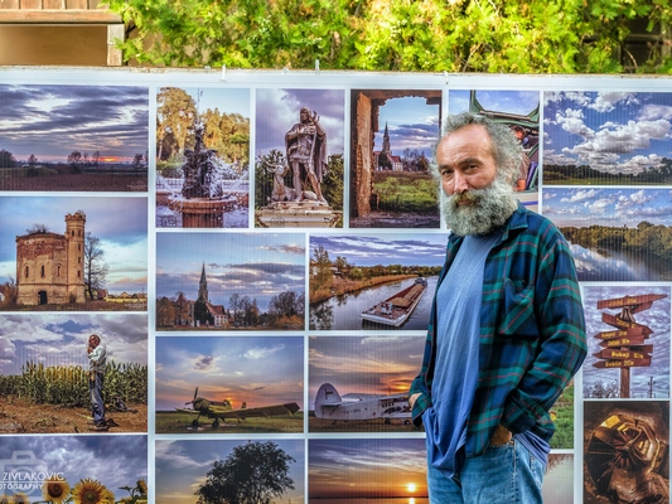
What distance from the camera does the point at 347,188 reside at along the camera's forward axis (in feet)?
13.4

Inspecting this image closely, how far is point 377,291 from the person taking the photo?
13.5 feet

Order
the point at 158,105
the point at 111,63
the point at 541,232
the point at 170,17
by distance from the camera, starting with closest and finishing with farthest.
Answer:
the point at 541,232 → the point at 158,105 → the point at 170,17 → the point at 111,63

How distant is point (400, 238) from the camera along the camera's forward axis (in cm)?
411

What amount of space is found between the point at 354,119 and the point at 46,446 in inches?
84.2

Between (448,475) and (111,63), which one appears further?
(111,63)

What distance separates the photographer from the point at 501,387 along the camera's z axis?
2.79 metres

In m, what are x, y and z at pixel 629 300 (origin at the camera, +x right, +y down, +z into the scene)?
(1.43, 0.24, 4.16)

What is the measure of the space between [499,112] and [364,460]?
5.89 feet

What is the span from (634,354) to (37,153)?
3.02 m

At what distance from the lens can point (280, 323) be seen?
4095mm

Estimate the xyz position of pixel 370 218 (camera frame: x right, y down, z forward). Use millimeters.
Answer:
(163, -160, 4105)

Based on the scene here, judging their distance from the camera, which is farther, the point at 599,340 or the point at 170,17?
the point at 170,17

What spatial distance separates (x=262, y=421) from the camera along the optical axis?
409 centimetres

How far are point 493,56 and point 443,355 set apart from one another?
175 inches

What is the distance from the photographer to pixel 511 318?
2810 millimetres

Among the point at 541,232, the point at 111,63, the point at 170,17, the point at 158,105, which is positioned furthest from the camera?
the point at 111,63

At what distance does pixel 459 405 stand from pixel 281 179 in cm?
160

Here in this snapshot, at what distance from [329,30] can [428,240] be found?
3112mm

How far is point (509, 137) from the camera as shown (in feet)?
10.3

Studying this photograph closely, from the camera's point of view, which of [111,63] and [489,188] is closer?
[489,188]

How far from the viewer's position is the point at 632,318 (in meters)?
4.16

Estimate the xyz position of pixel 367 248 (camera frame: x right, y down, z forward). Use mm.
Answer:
(151, -15, 4101)
